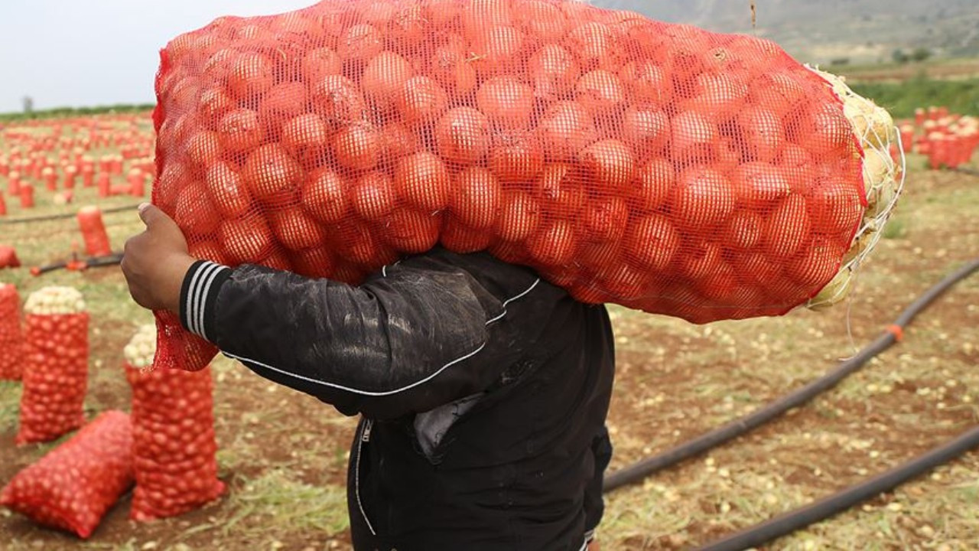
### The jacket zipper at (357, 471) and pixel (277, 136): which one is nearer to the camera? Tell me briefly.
Checking the jacket zipper at (357, 471) against pixel (277, 136), the one with less depth is pixel (277, 136).

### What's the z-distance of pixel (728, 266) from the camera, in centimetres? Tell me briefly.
Measured from the camera, pixel (728, 266) is 156.2 cm away.

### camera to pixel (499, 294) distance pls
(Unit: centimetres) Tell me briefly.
Pixel (499, 294) has a depth from the camera of 151.9 cm.

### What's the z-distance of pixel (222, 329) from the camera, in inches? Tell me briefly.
The camera is separated from pixel (222, 329) by 55.7 in.

